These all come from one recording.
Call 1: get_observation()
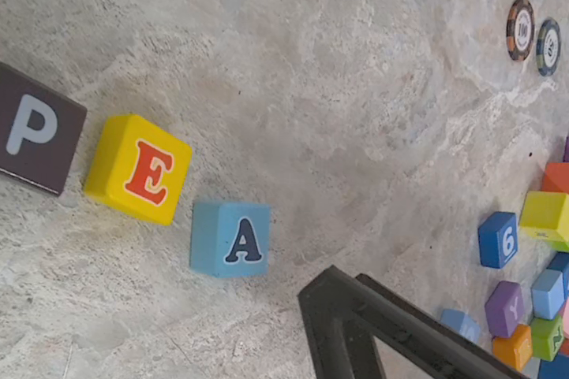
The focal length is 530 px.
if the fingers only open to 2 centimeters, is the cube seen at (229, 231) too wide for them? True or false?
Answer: true
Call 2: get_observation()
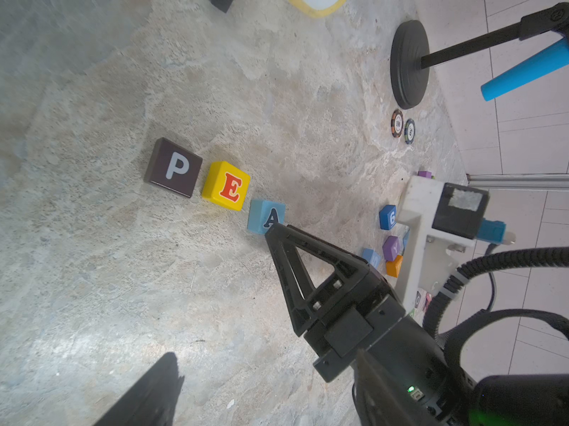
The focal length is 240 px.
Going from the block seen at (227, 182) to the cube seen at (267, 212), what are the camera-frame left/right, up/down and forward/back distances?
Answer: 3.1 centimeters right, 2.0 centimeters down, 3.1 centimeters forward
